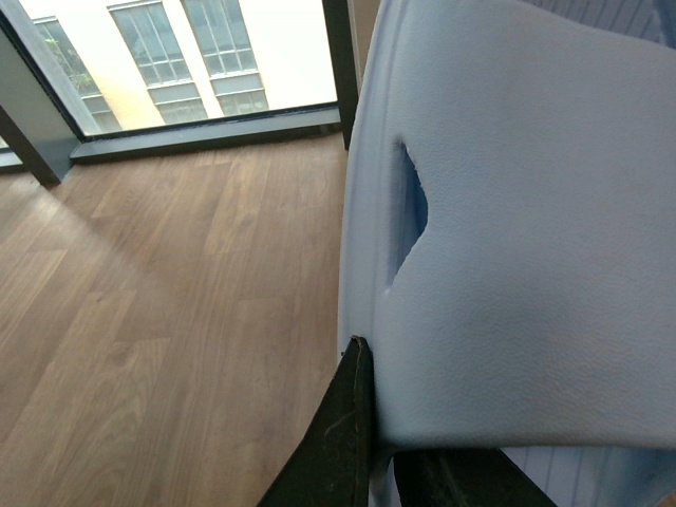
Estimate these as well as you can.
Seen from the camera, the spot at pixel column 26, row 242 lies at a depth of 39 in.
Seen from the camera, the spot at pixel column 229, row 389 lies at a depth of 25 in.
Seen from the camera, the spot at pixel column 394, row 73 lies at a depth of 3 in.
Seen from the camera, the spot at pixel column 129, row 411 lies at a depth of 26 in.
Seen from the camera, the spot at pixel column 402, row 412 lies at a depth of 3 in.
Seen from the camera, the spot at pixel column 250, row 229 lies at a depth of 35 in.
